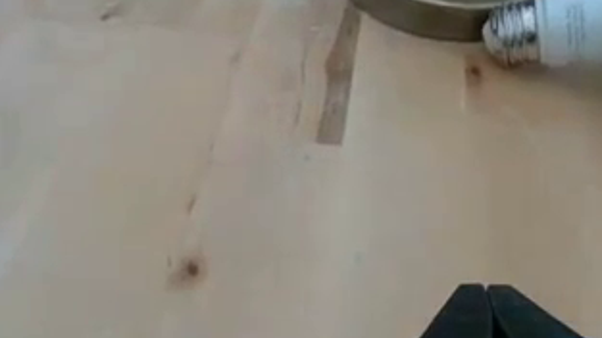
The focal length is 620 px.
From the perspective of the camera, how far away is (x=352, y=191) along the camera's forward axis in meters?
0.217

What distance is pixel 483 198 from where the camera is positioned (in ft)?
0.701

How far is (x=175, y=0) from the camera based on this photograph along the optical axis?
0.294m

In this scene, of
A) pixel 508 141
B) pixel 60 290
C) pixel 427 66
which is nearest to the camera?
pixel 60 290

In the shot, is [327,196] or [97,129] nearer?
[327,196]

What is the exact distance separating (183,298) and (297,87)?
0.334ft

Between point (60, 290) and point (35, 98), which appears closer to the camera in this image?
point (60, 290)

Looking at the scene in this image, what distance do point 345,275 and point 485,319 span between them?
0.359ft

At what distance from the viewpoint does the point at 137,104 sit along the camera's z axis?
0.247m

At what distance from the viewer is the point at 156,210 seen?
8.33 inches

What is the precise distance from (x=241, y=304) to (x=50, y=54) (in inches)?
5.42

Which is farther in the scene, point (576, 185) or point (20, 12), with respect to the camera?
point (20, 12)

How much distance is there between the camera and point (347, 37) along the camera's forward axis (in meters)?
0.278

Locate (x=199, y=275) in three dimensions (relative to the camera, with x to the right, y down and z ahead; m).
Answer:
(-0.029, 0.032, 0.194)

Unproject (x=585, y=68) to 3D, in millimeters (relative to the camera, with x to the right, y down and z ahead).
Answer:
(129, -47, 268)

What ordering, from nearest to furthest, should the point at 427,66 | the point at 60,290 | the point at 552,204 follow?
1. the point at 60,290
2. the point at 552,204
3. the point at 427,66

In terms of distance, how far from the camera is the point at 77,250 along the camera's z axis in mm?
201

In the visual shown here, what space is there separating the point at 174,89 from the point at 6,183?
6.6 cm

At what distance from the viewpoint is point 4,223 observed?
0.208m

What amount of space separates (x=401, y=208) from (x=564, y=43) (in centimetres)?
10.0

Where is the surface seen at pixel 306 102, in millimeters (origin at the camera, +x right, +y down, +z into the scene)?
(3, -25, 248)

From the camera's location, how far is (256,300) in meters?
0.187

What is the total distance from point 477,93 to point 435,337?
0.627 feet
